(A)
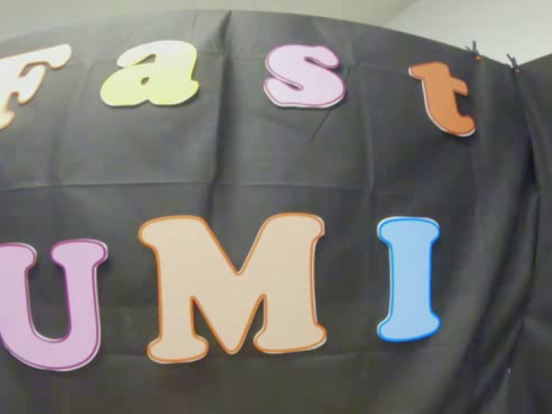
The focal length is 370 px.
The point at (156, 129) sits 0.759 m from the camera.
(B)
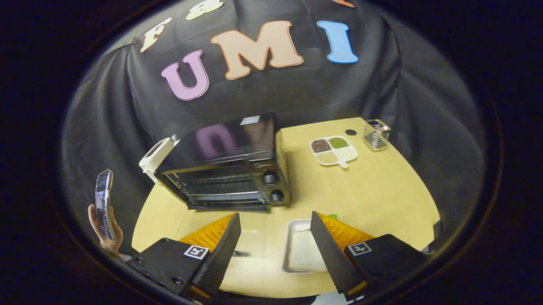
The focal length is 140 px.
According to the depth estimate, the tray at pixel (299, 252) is 0.234 m from the camera.
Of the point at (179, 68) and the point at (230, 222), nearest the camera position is the point at (230, 222).
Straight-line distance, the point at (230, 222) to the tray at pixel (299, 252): 0.230 m.
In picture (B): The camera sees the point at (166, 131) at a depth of 0.770 m.
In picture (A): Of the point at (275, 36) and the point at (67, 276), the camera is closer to the point at (67, 276).
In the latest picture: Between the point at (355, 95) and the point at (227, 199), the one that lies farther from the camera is the point at (355, 95).
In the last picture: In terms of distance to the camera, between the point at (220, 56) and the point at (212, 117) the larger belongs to the point at (212, 117).
